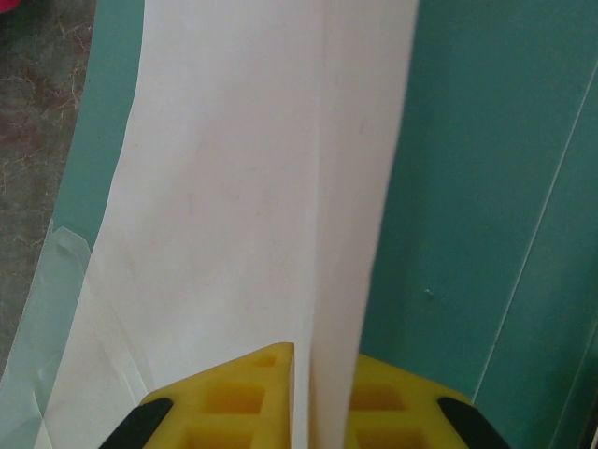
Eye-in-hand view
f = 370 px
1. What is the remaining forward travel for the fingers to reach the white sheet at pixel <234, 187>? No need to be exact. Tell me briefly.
The white sheet at pixel <234, 187>: 3 inches.
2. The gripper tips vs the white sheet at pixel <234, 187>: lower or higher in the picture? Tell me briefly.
The gripper tips are lower in the picture.
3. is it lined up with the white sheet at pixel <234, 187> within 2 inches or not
Yes.
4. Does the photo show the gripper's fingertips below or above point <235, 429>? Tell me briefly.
The gripper's fingertips appear above point <235, 429> in the photo.
